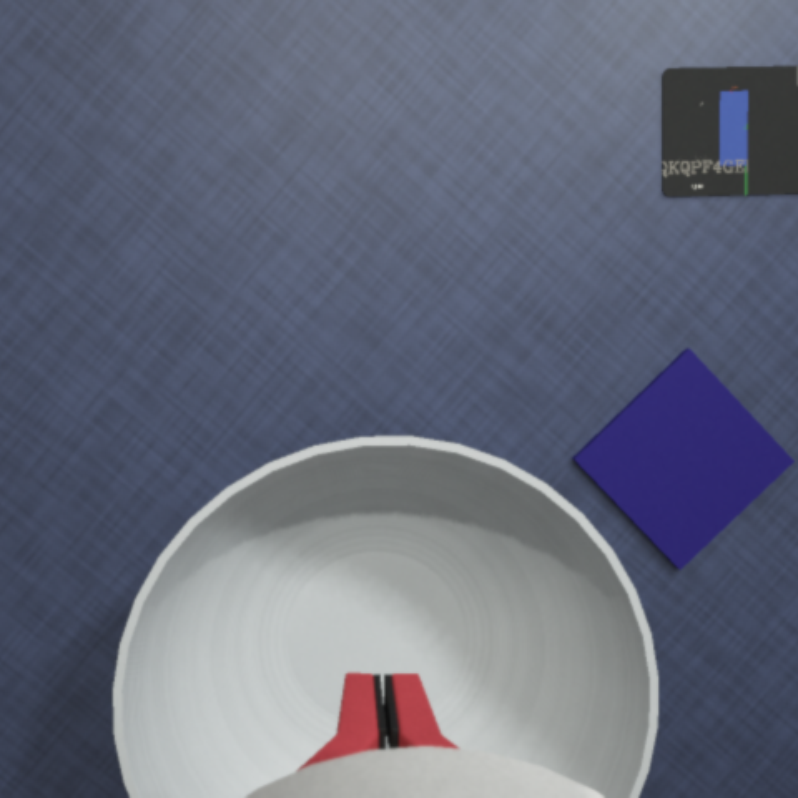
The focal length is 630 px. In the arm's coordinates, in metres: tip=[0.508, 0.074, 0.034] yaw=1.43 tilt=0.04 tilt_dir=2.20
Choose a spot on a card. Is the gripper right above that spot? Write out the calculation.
Card: pixel (760, 130)
Going straight down, the gripper lands at: (358, 554)
Gap right in the picture ≈ 0.172 m
Gap up in the picture ≈ 0.184 m
Picture right, in the arm's axes = (cos(yaw), sin(yaw)) = (cos(1.43), sin(1.43)) = (0.140, 0.990)
Picture up, in the arm's axes = (-sin(yaw), cos(yaw)) = (-0.990, 0.140)
Move = gap right × picture right + gap up × picture up = 0.172 × (0.140, 0.990) + 0.184 × (-0.990, 0.140) = (-0.158, 0.196) m
Target = tip + move = (0.508, 0.074) + (-0.158, 0.196) = (0.350, 0.270) m
Length of the move = √((-0.158)² + 0.196²) = 0.252 m
Lined up (within 0.02 m)? 0.252 ≥ 0.02, so no
